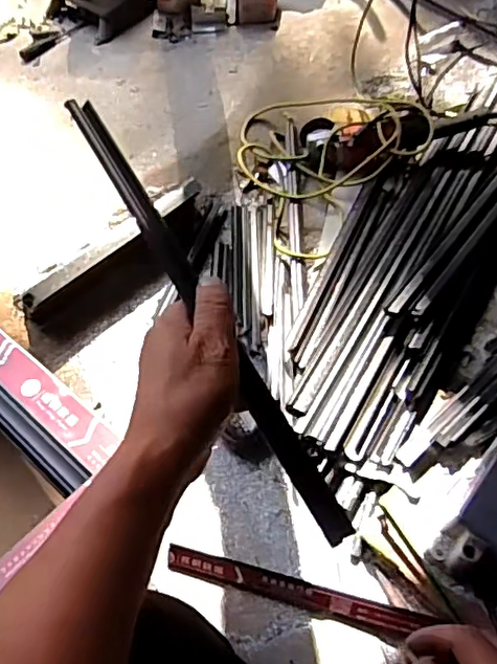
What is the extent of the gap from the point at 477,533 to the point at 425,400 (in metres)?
0.231

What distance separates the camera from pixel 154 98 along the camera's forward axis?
1.275 meters

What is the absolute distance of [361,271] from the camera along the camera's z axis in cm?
106.1

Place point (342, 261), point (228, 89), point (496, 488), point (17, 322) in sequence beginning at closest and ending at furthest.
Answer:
point (496, 488) < point (17, 322) < point (342, 261) < point (228, 89)

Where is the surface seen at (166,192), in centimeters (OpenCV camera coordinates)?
(-15.3, -25.6, 110.4)

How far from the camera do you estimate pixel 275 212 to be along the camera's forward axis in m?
1.165

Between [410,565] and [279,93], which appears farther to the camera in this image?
[279,93]

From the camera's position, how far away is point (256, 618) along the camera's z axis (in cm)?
77.2

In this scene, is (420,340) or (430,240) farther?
(430,240)

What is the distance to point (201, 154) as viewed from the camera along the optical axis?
1181 millimetres

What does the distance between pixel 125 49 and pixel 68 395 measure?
105.2 centimetres

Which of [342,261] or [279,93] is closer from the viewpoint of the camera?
[342,261]

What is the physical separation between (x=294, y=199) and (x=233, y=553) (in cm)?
66.9

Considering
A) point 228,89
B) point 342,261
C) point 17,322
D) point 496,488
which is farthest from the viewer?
point 228,89

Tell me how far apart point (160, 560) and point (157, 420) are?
52.3cm

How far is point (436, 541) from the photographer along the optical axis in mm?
800

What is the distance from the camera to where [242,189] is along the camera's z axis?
1197 mm

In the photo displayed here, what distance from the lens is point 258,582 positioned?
78.3 centimetres

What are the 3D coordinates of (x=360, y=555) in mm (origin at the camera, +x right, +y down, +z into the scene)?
(150, 305, 824)

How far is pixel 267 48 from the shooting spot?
54.55 inches

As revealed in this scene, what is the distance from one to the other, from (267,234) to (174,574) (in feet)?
2.052

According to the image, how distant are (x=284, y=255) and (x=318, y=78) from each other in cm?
49.7

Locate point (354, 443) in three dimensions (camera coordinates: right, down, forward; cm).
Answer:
(14.9, 16.1, 87.3)
